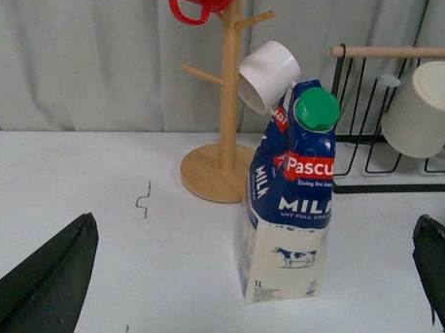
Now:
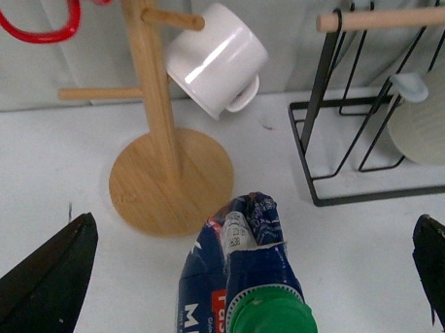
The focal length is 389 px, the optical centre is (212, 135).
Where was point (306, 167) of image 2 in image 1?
hidden
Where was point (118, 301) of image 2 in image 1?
[187, 235]
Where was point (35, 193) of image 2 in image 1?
[123, 175]
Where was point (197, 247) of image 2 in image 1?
[263, 139]
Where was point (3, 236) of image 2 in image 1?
[100, 196]
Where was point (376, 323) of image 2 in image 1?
[384, 257]
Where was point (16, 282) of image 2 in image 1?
on the gripper
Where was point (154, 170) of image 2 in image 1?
[214, 163]
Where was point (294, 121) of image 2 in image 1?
hidden
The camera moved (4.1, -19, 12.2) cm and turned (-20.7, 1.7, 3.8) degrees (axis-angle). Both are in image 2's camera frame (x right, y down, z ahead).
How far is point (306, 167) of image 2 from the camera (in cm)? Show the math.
In image 1: hidden, so can't triangulate
Depth by eye ~ 39.9 cm
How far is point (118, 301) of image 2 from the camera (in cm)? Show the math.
In image 1: (187, 235)
Lens distortion: small
Without the rotation = (187, 235) rotated by (20.7, -1.7, -3.8) degrees = (178, 94)
Disparity in y = 94 - 301 = -207 px
Pixels from centre = 94 - 135 = -41 px
Depth = (focal length * move down - pixels from centre * move ahead) / disparity = (389 * (-19) - (-41) * 12.2) / (-207) = (-7391 - (-500.2)) / (-207) = -6890.8 / (-207) = 33.3 cm
